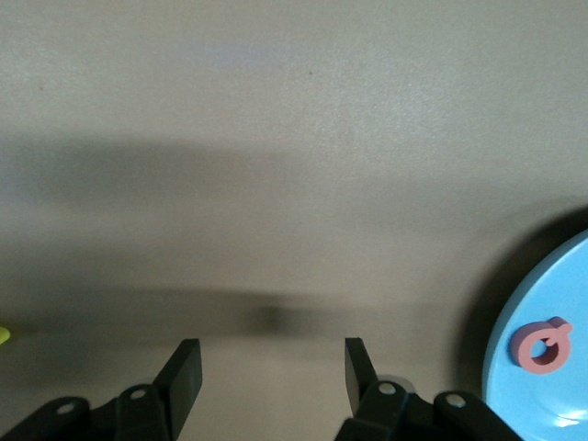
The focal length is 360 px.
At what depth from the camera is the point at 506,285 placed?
21.3cm

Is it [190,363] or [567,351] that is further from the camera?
[567,351]

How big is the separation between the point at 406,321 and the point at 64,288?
0.19m

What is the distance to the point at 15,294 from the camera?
0.19 metres

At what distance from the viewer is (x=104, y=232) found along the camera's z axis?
7.22 inches

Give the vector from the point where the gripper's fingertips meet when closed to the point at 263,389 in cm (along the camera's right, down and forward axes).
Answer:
(-0.9, 4.1, 5.0)

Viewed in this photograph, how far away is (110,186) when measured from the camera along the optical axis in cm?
17.8

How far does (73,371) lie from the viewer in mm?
199

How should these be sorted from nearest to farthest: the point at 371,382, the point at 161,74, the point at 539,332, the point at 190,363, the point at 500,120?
the point at 371,382, the point at 190,363, the point at 161,74, the point at 500,120, the point at 539,332

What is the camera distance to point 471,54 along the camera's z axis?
181 mm

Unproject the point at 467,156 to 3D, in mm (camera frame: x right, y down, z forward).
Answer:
(93, -36, 193)

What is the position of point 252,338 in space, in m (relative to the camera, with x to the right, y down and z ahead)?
(-0.025, 0.067, 0.205)

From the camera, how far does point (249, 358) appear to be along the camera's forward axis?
0.21 m

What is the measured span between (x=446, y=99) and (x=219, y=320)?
17.2 cm

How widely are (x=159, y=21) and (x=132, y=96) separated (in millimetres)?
37

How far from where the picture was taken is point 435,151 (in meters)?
0.19

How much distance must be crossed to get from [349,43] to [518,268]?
162 mm

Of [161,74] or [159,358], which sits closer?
[161,74]

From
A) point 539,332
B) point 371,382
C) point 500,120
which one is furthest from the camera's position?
point 539,332

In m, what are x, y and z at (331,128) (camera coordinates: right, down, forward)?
(0.018, -0.048, 0.183)

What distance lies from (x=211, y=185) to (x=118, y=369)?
120mm

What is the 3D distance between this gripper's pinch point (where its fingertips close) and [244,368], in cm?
5.7

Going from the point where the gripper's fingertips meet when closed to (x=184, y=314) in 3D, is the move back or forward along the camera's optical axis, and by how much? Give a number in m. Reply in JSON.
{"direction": "forward", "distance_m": 0.034}

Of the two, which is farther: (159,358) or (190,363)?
(159,358)

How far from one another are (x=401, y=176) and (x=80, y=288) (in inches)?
7.18

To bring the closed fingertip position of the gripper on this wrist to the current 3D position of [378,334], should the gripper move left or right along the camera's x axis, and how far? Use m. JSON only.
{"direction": "right", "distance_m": 0.060}

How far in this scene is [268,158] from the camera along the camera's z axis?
0.18 meters
